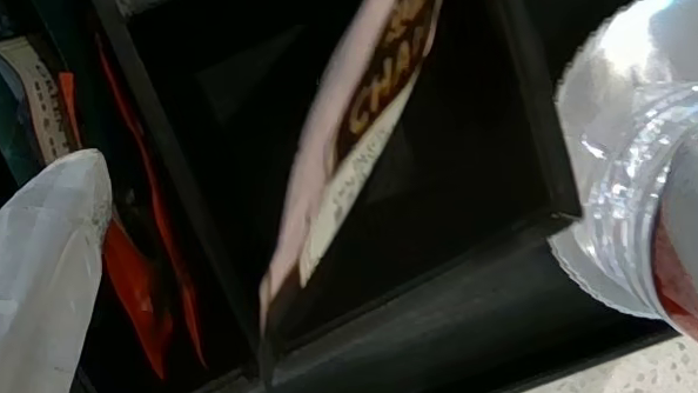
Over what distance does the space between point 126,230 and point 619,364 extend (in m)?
0.191

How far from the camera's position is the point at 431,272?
17.8 centimetres

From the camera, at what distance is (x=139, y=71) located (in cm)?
15.3

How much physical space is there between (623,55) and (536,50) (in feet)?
0.234

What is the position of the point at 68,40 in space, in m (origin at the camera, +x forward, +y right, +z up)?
(0.154, -0.057, 0.031)

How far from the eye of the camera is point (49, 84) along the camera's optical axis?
15.6 cm

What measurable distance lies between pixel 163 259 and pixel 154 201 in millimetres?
13

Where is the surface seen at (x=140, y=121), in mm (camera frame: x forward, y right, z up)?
(159, -43, 15)

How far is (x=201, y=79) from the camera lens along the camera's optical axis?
0.225 meters

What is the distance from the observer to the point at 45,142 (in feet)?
0.508

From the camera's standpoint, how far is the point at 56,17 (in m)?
0.153

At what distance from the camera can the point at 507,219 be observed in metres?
0.185

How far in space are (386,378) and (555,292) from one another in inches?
2.48

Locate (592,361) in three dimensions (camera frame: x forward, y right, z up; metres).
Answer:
(0.257, 0.081, -0.055)

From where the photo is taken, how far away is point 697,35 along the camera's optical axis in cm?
23.6

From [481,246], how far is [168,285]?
0.238 ft

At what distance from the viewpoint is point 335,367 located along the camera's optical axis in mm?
256
